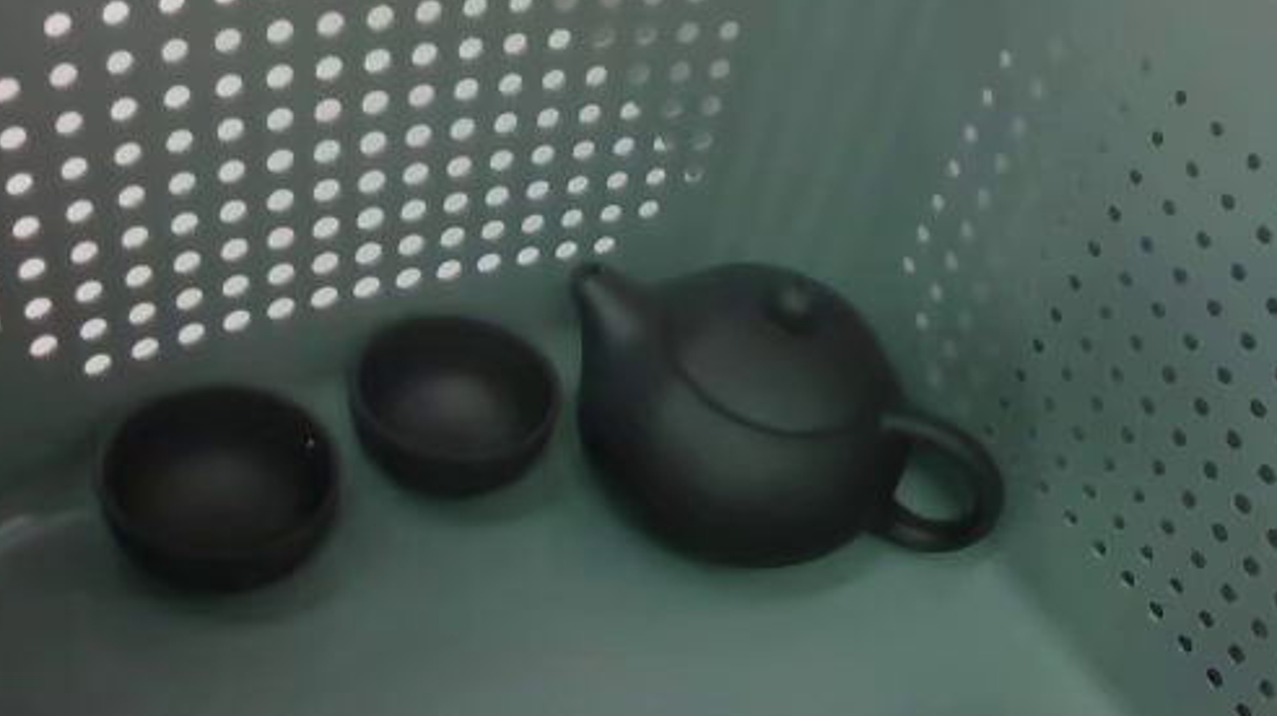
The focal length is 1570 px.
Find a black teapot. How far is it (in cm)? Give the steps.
Location: (754, 447)
Endpoints: (580, 415), (930, 415)
Apparent size = 930 - 580 = 350 px
Actual size ≈ 8.6 cm
Distance = focal length * actual size / apparent size = 1570 * 8.6 / 350 = 38.6 cm
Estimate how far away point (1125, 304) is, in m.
0.346
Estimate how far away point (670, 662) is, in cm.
36.7
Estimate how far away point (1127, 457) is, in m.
0.360
